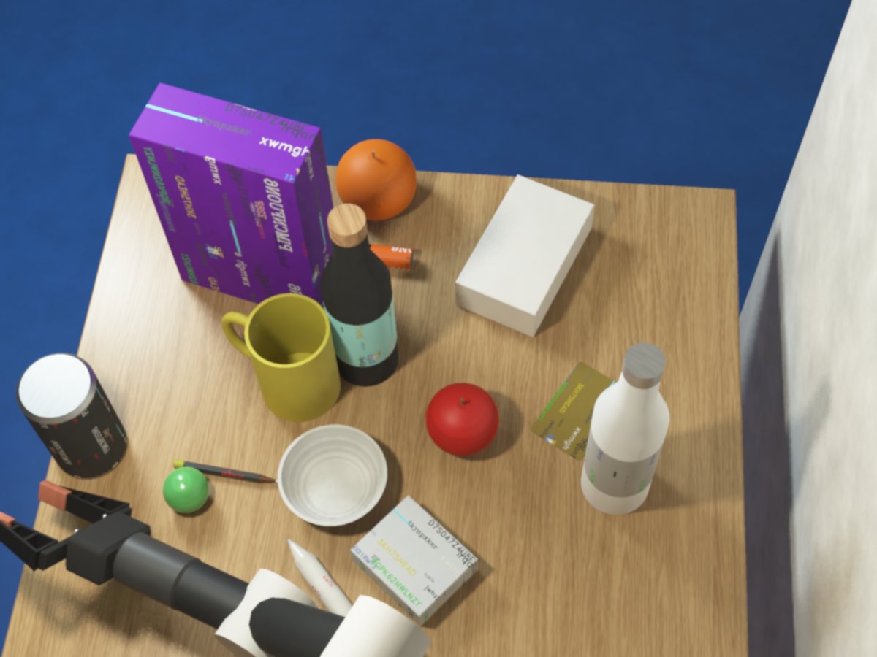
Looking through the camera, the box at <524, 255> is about 124 centimetres away.
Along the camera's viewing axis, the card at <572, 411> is 120 centimetres out.
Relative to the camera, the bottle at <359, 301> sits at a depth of 109 centimetres.
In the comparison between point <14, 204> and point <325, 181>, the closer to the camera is point <325, 181>.
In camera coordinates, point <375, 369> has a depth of 120 centimetres.
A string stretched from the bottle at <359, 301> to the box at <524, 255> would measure 21 centimetres.
